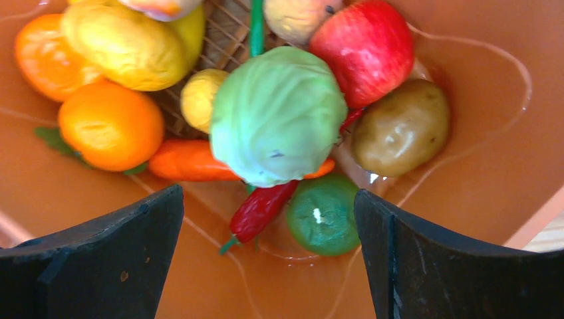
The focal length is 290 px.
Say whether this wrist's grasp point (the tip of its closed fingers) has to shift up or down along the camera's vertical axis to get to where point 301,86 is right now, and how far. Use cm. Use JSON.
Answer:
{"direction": "up", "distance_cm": 6.0}

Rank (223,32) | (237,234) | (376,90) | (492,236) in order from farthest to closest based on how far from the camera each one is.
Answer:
(223,32), (237,234), (376,90), (492,236)

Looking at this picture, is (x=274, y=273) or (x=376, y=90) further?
(x=274, y=273)

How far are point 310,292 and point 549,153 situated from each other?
0.190 m

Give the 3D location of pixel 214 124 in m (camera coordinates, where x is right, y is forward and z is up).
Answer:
(-0.042, 0.188, 0.022)

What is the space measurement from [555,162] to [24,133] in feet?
1.143

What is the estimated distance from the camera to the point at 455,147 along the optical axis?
0.218 meters

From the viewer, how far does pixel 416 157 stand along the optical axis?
22.3 cm

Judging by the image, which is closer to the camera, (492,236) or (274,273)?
(492,236)

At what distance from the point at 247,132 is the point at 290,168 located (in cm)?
3.4

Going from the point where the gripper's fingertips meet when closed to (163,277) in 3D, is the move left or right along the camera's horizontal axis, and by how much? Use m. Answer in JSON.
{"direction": "left", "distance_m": 0.045}

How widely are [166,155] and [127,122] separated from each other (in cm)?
5.0

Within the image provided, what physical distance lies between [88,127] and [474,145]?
0.913 feet

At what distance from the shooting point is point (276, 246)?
299mm

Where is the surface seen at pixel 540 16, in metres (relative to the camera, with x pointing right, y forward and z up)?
(0.125, 0.135, 0.067)

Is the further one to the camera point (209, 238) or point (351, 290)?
point (209, 238)

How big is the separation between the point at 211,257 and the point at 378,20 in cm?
22.6

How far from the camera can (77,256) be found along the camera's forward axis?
0.238ft

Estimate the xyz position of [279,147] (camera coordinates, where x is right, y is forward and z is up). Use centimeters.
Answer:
(0.0, 16.8, 0.6)

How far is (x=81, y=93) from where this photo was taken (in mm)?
215

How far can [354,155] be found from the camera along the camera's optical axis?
0.799ft

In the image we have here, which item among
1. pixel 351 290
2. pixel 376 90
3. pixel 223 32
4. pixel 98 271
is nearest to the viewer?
pixel 98 271

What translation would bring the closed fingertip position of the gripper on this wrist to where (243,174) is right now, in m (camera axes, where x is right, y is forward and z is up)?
(-0.018, 0.042, 0.007)

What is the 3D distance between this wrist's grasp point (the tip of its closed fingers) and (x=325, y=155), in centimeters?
5.7

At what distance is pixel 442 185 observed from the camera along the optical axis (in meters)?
0.215

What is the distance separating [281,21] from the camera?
0.745 feet

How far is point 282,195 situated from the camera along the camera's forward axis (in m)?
0.263
